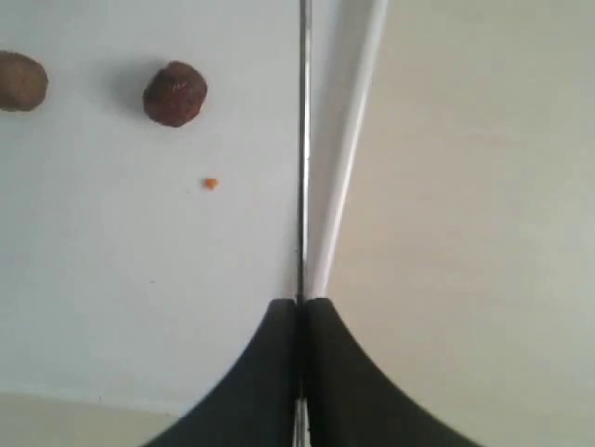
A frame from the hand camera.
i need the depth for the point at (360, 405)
about 71 millimeters
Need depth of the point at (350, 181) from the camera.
about 218 millimeters
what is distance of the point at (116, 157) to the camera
about 208 millimeters
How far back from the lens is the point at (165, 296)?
about 219 millimeters
